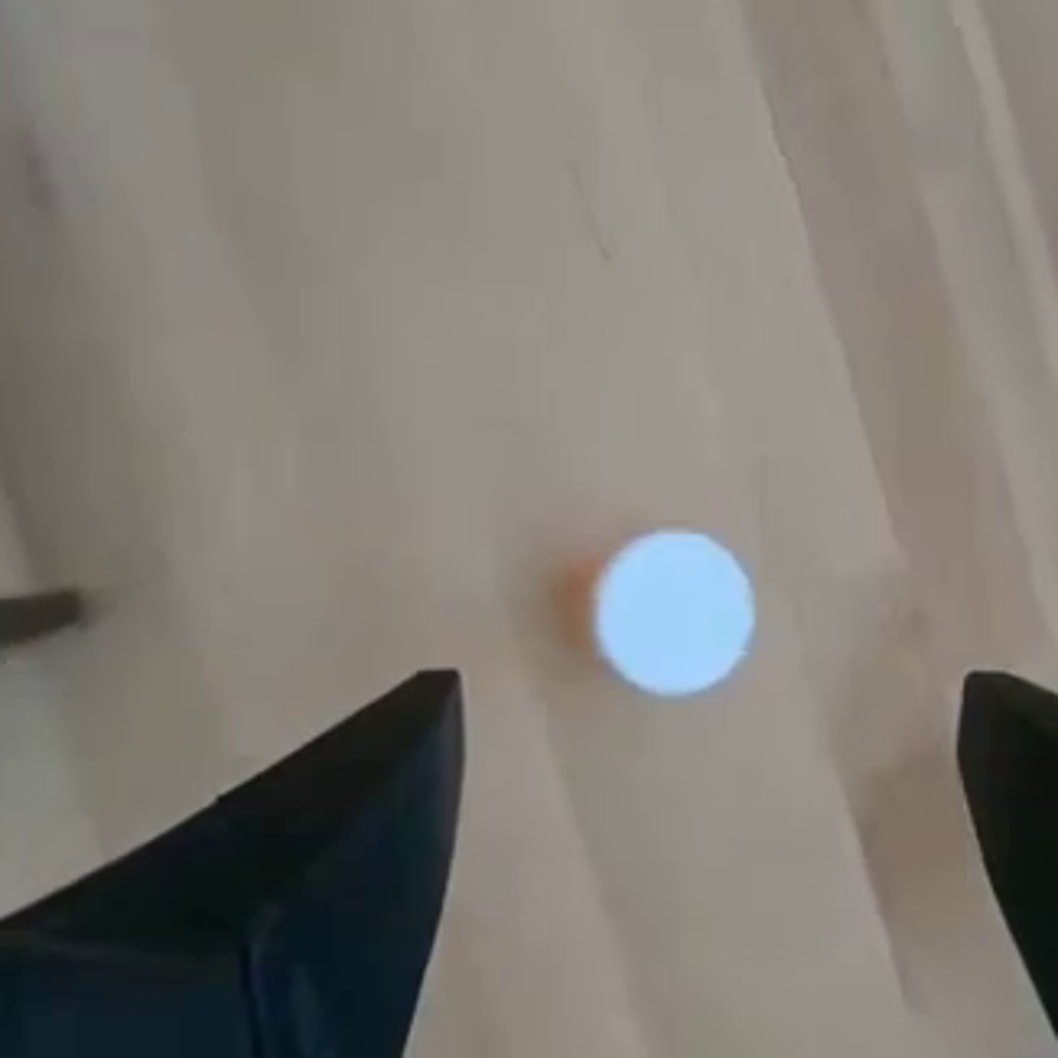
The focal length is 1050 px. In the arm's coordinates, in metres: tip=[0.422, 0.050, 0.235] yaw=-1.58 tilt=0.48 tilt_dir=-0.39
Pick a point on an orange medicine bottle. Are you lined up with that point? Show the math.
Orange medicine bottle: pixel (675, 610)
Where the gripper would land: (493, 657)
Error right in the picture: about 0.044 m
Error up in the picture: about 0.014 m
Picture right, in the arm's axes = (cos(yaw), sin(yaw)) = (cos(-1.58), sin(-1.58)) = (-0.009, -1.000)
Picture up, in the arm's axes = (-sin(yaw), cos(yaw)) = (1.000, -0.009)
Move = error right * picture right + error up * picture up = 0.044 * (-0.009, -1.000) + 0.014 * (1.000, -0.009) = (0.014, -0.044) m
New position = tip + move = (0.422, 0.050) + (0.014, -0.044) = (0.436, 0.006) m
Length of the move = sqrt(0.014^2 + (-0.044)^2) = 0.046 m
Lined up (within 0.02 m)? 0.046 >= 0.02, so no
